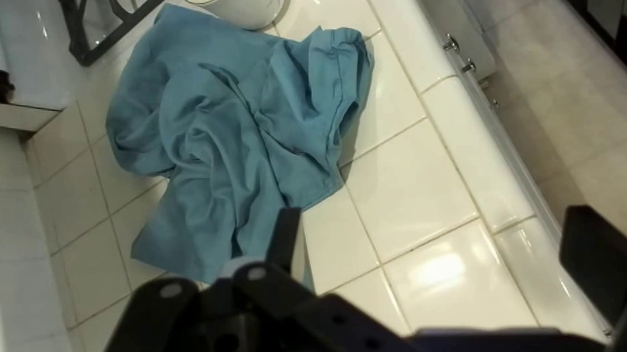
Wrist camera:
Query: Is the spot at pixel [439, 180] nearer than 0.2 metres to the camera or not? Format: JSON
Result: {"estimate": false}
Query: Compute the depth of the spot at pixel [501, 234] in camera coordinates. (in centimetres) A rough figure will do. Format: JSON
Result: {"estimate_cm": 44}
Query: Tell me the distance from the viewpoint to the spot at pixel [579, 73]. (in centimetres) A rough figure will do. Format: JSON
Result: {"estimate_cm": 125}
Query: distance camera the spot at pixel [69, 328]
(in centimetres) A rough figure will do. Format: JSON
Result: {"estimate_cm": 70}
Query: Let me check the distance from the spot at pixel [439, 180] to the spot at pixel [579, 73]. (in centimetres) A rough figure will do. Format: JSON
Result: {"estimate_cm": 102}
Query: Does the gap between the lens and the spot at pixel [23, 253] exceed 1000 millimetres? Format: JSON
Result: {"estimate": false}
